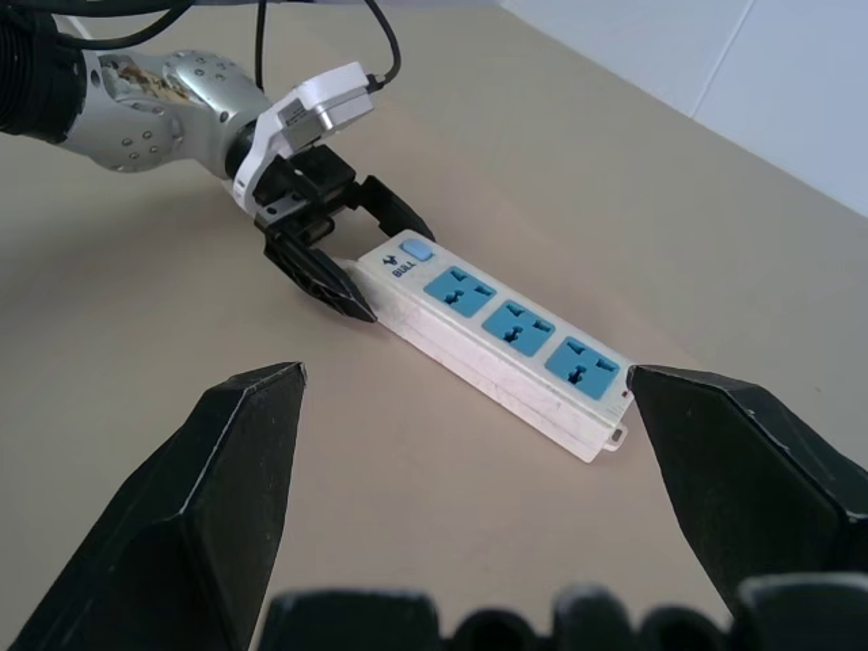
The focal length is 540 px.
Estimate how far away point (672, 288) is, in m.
0.432
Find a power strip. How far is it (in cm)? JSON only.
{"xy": [540, 366], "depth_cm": 29.1}
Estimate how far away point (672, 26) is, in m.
0.624
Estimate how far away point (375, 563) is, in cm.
23.1
